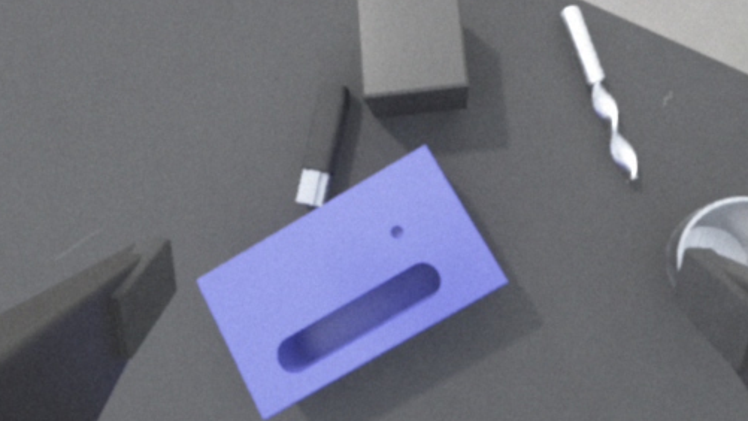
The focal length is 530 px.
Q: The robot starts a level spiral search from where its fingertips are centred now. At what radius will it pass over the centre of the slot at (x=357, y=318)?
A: 3.8 centimetres
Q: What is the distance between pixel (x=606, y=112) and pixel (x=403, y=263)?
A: 10.8 centimetres
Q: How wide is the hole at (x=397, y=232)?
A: 0.5 centimetres
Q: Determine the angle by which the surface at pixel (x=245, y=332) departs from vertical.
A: 90 degrees
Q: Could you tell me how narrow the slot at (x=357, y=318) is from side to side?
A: 1.4 centimetres
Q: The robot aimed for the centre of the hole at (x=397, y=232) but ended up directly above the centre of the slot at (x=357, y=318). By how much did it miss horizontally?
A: 3.6 centimetres
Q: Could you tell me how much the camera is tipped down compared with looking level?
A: 80 degrees
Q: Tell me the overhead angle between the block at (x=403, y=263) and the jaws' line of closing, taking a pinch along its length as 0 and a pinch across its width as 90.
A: 31 degrees
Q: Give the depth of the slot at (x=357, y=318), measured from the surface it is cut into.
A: 2.3 centimetres
